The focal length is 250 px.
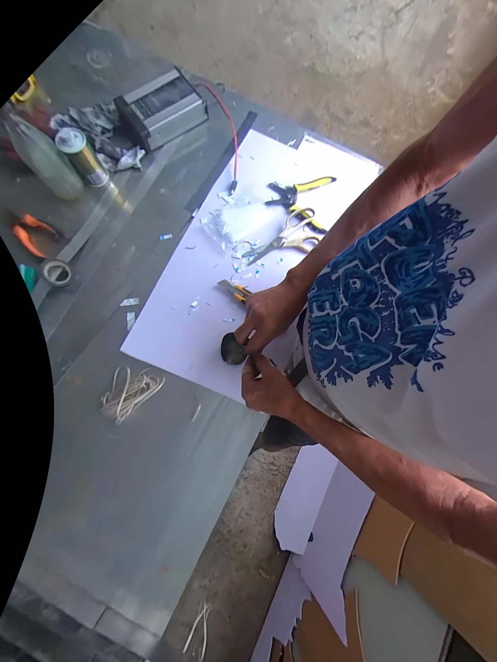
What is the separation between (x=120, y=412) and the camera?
0.471 m

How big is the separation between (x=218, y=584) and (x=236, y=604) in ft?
0.353

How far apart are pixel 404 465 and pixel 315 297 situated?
24.7cm

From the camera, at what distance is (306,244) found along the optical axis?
0.565 meters

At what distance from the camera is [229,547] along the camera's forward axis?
3.483 feet

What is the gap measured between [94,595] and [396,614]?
817 millimetres

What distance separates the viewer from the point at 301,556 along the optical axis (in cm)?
97.3

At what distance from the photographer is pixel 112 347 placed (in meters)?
0.509

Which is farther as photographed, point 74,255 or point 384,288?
point 74,255

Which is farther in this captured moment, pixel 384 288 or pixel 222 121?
pixel 222 121

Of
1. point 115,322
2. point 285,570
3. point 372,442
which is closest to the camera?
point 372,442

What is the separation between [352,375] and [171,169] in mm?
653

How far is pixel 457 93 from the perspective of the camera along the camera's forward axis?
157.9cm

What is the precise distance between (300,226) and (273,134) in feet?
0.889

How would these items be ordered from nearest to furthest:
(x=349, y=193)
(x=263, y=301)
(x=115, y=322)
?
(x=263, y=301) < (x=115, y=322) < (x=349, y=193)

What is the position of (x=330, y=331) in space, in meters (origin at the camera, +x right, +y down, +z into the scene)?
(0.108, 0.003, 0.319)

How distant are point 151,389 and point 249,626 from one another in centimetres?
127.4

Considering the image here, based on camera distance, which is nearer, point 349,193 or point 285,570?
point 349,193

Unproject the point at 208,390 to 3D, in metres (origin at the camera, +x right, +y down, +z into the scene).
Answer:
(-0.080, 0.126, 0.501)

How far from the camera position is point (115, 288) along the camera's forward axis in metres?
0.555

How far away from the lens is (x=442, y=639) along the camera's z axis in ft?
1.761

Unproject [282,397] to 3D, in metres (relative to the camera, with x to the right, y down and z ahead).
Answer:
(0.052, 0.103, 0.362)

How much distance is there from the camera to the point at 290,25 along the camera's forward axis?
1.577 meters
